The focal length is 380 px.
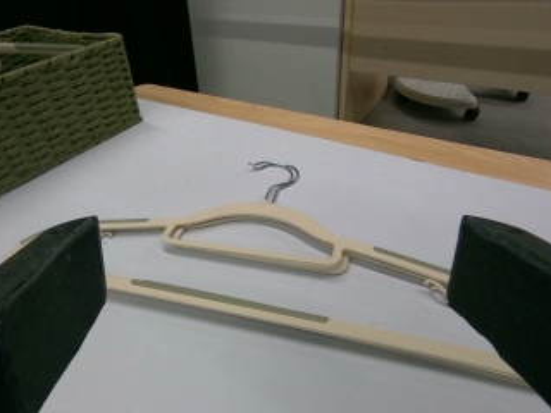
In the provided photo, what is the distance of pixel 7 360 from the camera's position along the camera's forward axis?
5.4cm

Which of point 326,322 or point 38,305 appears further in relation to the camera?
point 326,322

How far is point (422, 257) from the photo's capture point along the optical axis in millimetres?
308

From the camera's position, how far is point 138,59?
4.710 ft

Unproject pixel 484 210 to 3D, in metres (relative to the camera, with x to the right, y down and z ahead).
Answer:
(0.185, 0.004, 0.349)

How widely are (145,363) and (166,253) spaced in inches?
4.07

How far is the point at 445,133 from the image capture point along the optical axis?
5.651ft

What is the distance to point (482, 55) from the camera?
4.179 ft

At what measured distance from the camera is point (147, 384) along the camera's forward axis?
0.228 meters

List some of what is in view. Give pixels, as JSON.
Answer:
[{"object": "hanger", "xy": [257, 233]}]

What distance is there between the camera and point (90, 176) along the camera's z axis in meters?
0.426

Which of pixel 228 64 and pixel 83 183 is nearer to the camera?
pixel 83 183

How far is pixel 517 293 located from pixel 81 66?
0.494m

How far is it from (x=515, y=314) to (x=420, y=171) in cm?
34.3

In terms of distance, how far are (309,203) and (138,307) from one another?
0.599 feet

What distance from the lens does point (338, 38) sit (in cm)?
143.8

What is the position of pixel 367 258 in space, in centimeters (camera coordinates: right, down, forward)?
(7.3, 4.2, 30.7)

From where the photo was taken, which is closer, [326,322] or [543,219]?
[326,322]
